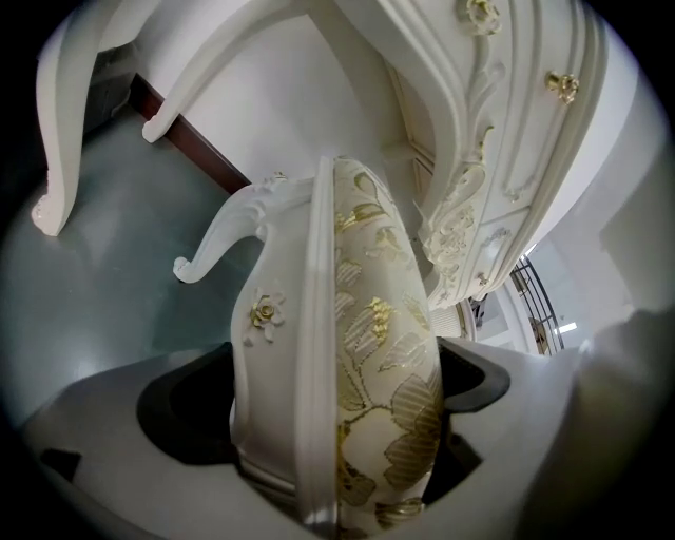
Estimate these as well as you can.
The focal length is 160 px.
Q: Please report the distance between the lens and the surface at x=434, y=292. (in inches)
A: 14.2 in
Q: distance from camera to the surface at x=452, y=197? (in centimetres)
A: 14.1 cm
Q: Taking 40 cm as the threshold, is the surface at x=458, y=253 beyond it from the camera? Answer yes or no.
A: no
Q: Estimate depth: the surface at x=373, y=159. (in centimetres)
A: 47.0 cm
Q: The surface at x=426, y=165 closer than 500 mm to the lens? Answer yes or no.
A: yes
